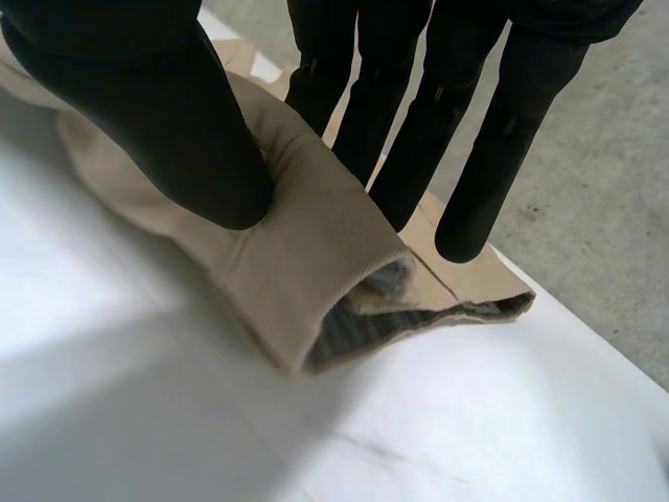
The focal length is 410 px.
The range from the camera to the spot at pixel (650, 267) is 52 cm.
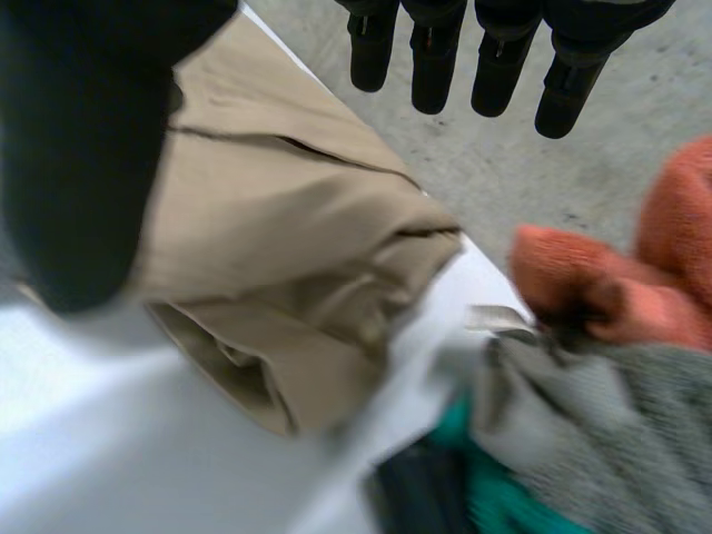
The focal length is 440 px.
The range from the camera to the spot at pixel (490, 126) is 55 cm.
